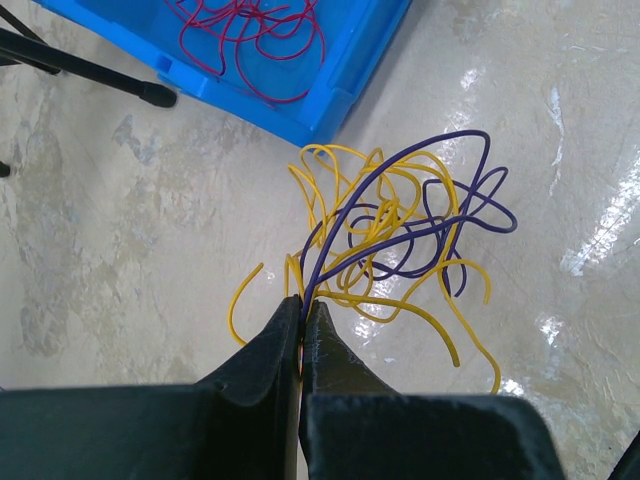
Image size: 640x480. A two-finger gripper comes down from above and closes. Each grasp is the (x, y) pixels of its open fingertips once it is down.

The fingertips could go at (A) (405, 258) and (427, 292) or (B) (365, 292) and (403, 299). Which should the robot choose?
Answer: B

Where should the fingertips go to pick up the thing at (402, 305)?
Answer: [[370, 281], [417, 328]]

